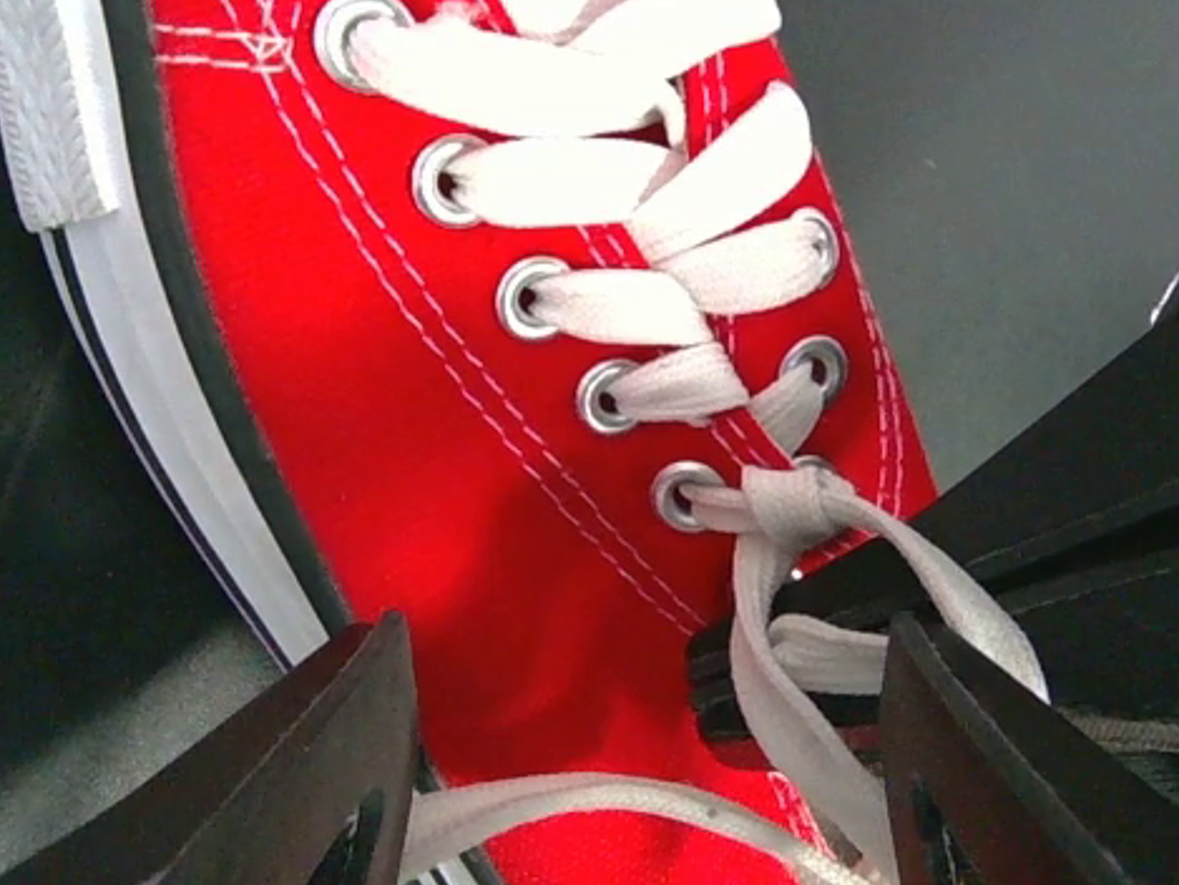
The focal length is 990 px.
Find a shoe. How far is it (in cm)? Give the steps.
Pixel: (423, 189)
Endpoints: (104, 385), (811, 152)
Apparent span = √((811 − 104)² + (385 − 152)²) = 744 px
Real span ≈ 8.1 cm
Depth = focal length × real span ÷ apparent span = 990 × 8.1 ÷ 744 = 10.8 cm
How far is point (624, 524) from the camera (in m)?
0.12
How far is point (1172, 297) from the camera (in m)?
0.33
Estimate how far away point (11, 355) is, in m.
0.11
